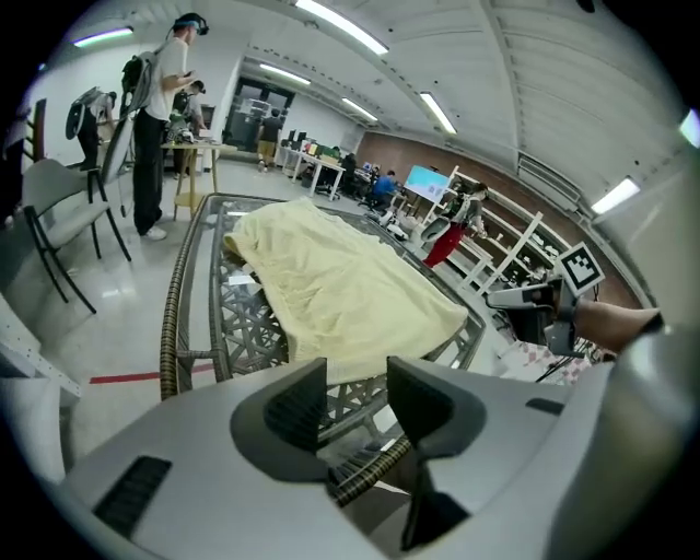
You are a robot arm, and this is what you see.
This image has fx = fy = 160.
Q1. Which is the far one, point (x=257, y=168) or point (x=418, y=331)? Answer in a sentence.
A1. Point (x=257, y=168) is further.

Q2. Say how much deeper point (x=429, y=336) sits than point (x=210, y=335). Report lengths in inches. Tell me briefly.
A2. Something like 4.5 inches.

Q3. Between point (x=235, y=310) and point (x=257, y=168), how far is it? Report lengths in inches. Answer in a sentence.
A3. It comes to 194.8 inches.

Q4. What depth would a depth sensor at the camera report for point (x=340, y=202)? Report lengths in inches. Tell me briefly.
A4. 145.0 inches, roughly.

